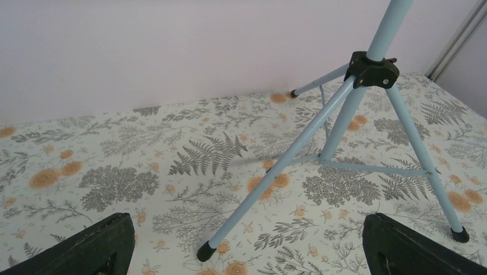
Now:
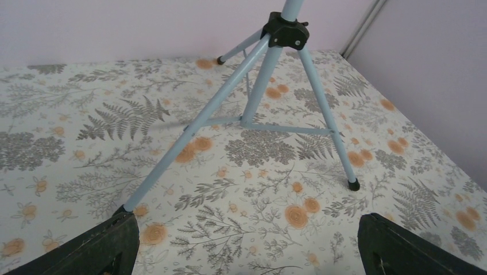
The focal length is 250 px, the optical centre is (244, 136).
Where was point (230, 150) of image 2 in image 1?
[308, 188]
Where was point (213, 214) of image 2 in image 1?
[293, 257]
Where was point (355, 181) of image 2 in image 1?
[462, 230]
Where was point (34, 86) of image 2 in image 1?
[137, 127]
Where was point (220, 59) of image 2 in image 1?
[293, 93]
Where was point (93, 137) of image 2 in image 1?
[181, 173]
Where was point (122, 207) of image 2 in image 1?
[207, 242]
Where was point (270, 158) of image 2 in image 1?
[352, 198]
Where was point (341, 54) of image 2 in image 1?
[428, 76]
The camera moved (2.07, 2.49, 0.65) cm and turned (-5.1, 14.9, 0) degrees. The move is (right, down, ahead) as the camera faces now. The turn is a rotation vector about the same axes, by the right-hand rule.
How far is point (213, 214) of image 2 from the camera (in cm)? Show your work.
Match in image 1: (293, 257)
Lens distortion: small
Without the rotation = (293, 257) rotated by (5.1, -14.9, 0) degrees = (227, 229)
Shift in y = 229 - 214 = 15 px
Pixels from centre = 229 - 136 = 93 px
Depth = (focal length · move down - pixels from centre · move ahead) / shift = (250 · 2.49 - 93 · 0.65) / 15 = (622.5 - 60.45) / 15 = 562.05 / 15 = 37.5 cm
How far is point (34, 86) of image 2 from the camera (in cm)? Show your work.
Match in image 1: (137, 127)
Lens distortion: small
Without the rotation = (137, 127) rotated by (5.1, -14.9, 0) degrees = (47, 101)
Shift in y = 101 - 86 = 15 px
Pixels from centre = 101 - 136 = -35 px
Depth = (focal length · move down - pixels from centre · move ahead) / shift = (250 · 2.49 - (-35) · 0.65) / 15 = (622.5 - (-22.75)) / 15 = 645.25 / 15 = 43.0 cm
